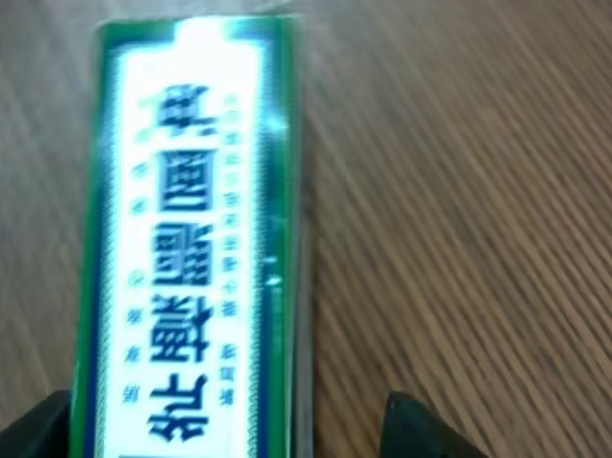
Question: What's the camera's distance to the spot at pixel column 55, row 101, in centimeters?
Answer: Around 11.0 cm.

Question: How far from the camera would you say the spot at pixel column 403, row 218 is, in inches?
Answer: The depth is 4.4 in.

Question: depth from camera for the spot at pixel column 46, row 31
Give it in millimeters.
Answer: Approximately 113 mm.

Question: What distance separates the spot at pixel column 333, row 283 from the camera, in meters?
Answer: Approximately 0.108 m.

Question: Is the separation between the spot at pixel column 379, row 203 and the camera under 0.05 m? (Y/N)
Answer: N

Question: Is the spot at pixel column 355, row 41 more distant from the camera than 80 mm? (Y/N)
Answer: Y

